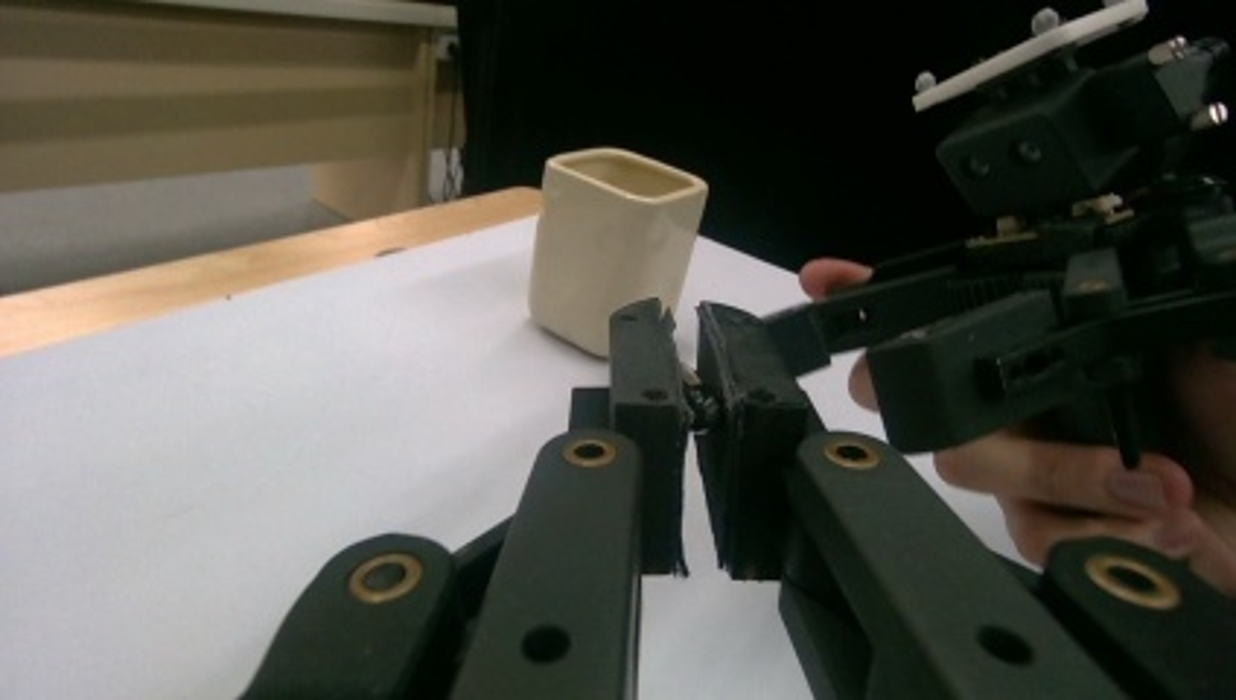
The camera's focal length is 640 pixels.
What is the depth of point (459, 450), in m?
0.304
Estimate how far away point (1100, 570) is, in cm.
5.9
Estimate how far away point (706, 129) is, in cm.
107.6
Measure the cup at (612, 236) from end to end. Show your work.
True size ≈ 13.2 cm
Edges: (584, 350), (633, 152)
Size in pixels = √((633 - 584)² + (350 - 152)²) = 204 px
